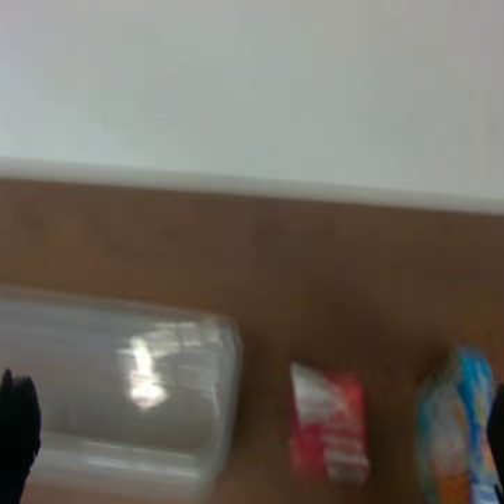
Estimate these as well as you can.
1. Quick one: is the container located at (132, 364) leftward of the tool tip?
Yes
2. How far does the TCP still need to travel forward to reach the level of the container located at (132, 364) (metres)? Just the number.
0.319
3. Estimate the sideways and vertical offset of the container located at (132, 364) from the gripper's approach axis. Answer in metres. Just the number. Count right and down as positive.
-0.143, 0.243
